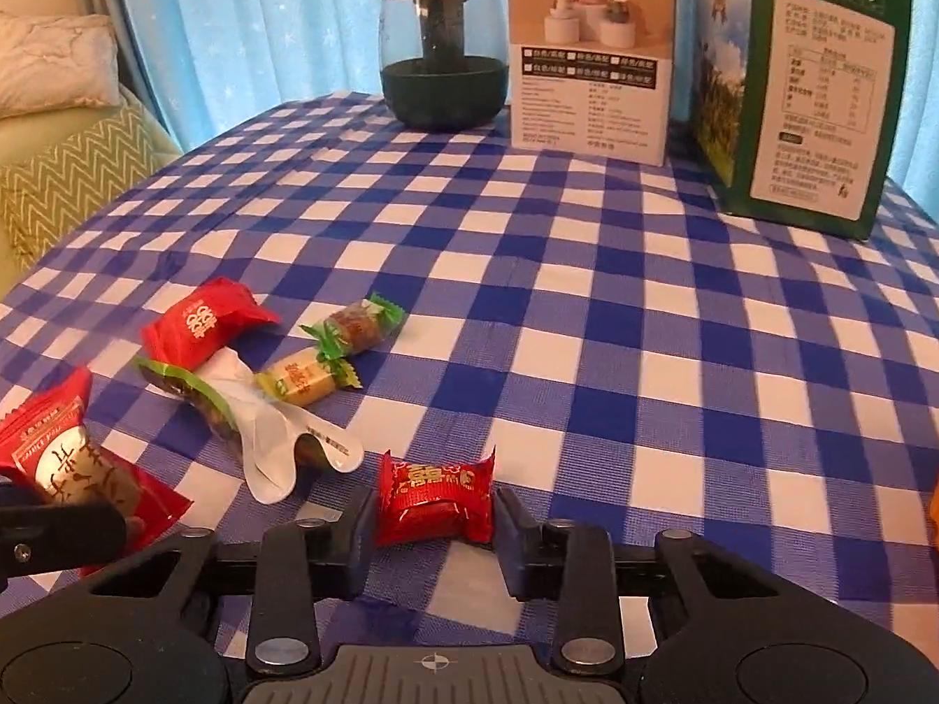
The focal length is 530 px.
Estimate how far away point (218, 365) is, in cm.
22.7
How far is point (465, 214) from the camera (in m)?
0.323
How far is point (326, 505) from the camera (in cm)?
18.1
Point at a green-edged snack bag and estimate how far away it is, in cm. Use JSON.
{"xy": [359, 325], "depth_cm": 23.5}
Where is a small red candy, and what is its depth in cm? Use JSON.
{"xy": [219, 310], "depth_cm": 24.0}
